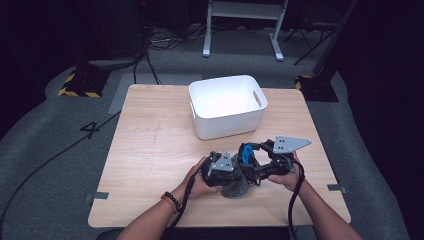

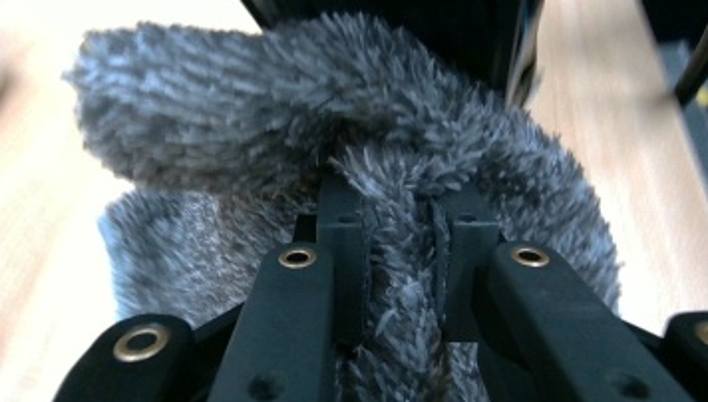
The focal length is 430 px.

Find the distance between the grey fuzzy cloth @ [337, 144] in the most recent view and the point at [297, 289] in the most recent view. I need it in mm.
42 millimetres

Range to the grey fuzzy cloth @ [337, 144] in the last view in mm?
100 millimetres

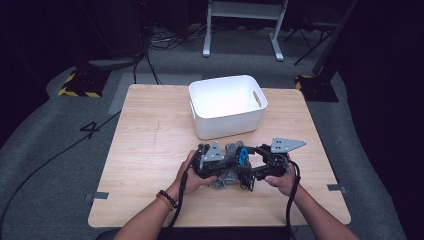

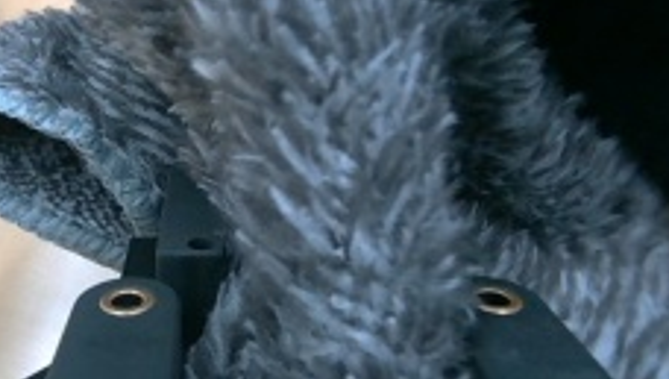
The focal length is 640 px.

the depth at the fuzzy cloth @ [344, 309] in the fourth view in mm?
68 millimetres

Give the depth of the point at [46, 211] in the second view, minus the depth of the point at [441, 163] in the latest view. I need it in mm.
109 millimetres

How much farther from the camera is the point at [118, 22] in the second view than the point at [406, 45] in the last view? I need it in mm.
197 millimetres

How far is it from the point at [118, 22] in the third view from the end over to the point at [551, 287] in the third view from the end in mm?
302 millimetres

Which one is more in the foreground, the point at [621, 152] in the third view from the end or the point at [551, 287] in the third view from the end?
the point at [551, 287] in the third view from the end

